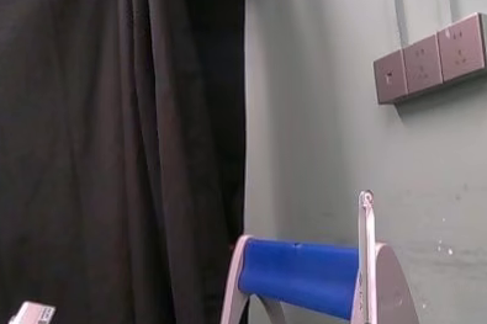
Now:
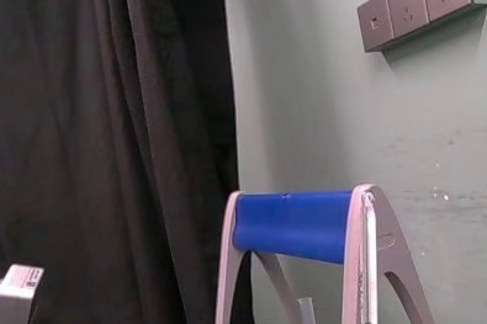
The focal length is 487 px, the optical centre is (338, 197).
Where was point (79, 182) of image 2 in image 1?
[86, 210]
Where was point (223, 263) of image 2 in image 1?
[227, 306]
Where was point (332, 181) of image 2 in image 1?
[337, 226]
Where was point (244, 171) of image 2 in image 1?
[250, 209]
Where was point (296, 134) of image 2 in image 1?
[304, 177]
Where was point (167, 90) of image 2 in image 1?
[182, 127]
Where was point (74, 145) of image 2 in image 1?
[85, 174]
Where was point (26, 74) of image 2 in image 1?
[46, 102]
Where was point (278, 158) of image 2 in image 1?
[284, 198]
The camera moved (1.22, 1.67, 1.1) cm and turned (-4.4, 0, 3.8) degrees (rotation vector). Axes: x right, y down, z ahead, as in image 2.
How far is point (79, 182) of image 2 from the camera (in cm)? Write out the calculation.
Match in image 1: (86, 210)
Lens distortion: small
Without the rotation = (86, 210) rotated by (4.4, 0, -3.8) degrees = (86, 189)
Shift in x = 86 - 79 = 7 px, too small to triangulate
Depth ≈ 117.0 cm
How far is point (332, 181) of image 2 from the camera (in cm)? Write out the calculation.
Match in image 1: (337, 226)
Lens distortion: small
Without the rotation = (337, 226) rotated by (4.4, 0, -3.8) degrees = (338, 189)
Shift in y = 189 - 181 = 8 px, too small to triangulate
Depth ≈ 116.3 cm
